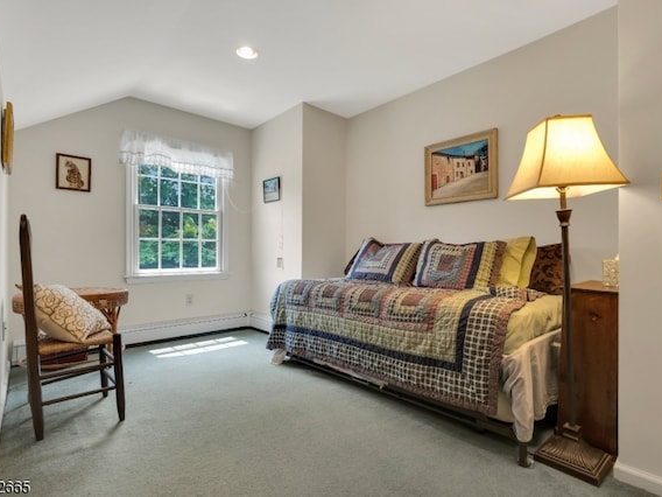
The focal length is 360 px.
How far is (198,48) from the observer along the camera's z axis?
2.76 meters

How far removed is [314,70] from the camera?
3.05m

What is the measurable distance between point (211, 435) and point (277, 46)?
260cm

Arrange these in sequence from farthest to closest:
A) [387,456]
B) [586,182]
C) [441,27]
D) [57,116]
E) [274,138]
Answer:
[274,138], [57,116], [441,27], [387,456], [586,182]

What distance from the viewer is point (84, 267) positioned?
3387 millimetres

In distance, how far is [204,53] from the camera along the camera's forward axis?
282cm

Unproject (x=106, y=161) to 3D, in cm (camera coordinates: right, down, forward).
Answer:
(-212, -82, 351)

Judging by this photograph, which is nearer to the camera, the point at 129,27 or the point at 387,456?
the point at 387,456

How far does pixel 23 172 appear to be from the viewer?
309cm

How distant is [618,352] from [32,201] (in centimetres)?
417

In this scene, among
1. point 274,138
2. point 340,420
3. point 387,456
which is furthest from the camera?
point 274,138

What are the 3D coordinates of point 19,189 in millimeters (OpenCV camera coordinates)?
(-2575, -487, 3077)

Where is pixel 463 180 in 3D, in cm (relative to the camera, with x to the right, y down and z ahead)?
(110, -56, 298)

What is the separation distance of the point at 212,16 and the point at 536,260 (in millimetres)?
2683

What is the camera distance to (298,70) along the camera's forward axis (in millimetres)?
3051

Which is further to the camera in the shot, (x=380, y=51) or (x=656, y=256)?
(x=380, y=51)

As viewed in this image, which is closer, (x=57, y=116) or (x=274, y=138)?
(x=57, y=116)

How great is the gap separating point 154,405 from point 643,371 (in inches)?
98.8

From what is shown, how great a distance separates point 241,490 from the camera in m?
1.45

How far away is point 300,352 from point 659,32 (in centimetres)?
267

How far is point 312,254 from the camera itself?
3746 millimetres

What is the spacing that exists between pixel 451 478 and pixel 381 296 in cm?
106

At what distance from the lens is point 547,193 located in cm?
180
